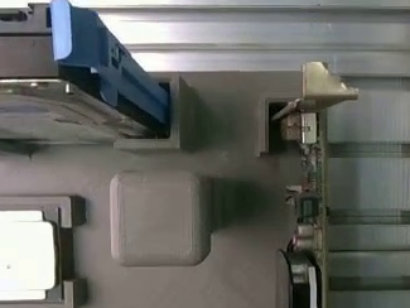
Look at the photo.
In this picture, how far from the camera is the surface at (x=223, y=172)?

about 29.0 cm

Find the real distance, not the image one, between the surface at (x=391, y=145) and the surface at (x=223, y=172).

about 10.0 cm

am i right that the surface at (x=92, y=121) is further from camera than the surface at (x=2, y=164)
Reply YES or NO.

NO

Between the surface at (x=286, y=115) and the surface at (x=2, y=174), which is at greater depth?

the surface at (x=2, y=174)

